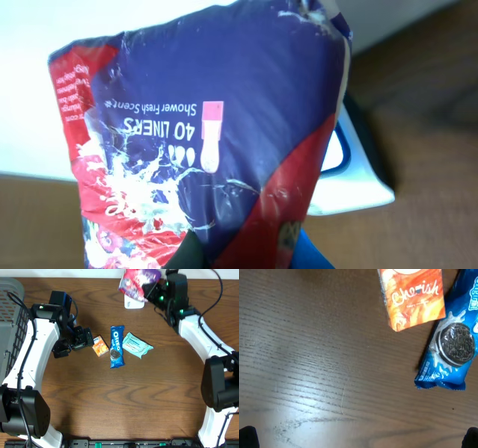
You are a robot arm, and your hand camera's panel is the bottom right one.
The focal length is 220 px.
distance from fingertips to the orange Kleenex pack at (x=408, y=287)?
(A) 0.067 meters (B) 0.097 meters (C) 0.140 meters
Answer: C
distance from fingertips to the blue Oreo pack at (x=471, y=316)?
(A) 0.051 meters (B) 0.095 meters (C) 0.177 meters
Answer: C
